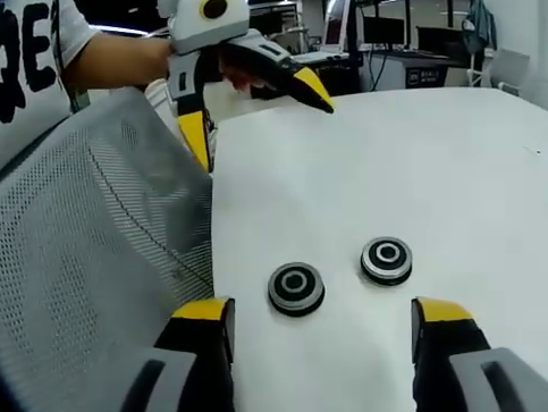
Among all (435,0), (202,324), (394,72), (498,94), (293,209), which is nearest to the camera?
(202,324)

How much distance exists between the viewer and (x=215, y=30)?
6.84 inches

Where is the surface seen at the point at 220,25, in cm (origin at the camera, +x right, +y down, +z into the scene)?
(-5.7, -16.1, 17.2)

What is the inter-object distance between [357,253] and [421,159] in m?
0.20

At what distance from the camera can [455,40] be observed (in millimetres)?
1705

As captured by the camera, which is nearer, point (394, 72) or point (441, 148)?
point (441, 148)

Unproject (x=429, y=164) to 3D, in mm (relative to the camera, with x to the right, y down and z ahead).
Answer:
(219, -58, 287)

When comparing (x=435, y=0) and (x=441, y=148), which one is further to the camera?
(x=435, y=0)

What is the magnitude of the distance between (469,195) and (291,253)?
0.22 m

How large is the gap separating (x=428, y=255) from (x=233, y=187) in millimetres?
256

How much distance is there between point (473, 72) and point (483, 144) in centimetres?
217.9

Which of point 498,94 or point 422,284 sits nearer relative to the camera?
point 422,284

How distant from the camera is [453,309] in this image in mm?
75

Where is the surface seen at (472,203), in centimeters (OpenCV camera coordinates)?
(22.8, 0.2, 21.0)

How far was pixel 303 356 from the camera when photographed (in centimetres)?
14.4

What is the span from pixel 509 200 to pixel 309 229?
0.26 meters

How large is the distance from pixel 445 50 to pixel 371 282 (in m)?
2.73

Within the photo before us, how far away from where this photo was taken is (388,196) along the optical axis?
0.25 metres

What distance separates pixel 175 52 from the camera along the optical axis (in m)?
0.19

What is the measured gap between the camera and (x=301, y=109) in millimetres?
565

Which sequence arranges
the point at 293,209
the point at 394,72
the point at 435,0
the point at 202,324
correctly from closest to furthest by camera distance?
the point at 202,324
the point at 293,209
the point at 394,72
the point at 435,0

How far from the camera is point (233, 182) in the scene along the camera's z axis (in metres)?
0.34

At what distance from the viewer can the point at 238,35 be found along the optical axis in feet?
0.64
